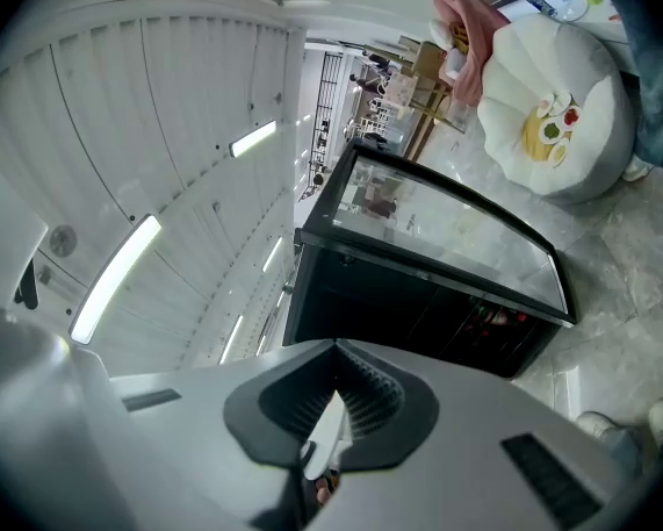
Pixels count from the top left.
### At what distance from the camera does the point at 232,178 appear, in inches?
93.4 inches.

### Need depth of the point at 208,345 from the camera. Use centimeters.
295.3 centimeters.

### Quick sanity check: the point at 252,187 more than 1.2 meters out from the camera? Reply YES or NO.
YES.

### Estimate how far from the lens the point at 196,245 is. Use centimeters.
212.0 centimeters.

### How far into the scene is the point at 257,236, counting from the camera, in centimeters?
371.8 centimeters.

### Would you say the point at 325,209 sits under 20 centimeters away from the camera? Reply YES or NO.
NO.

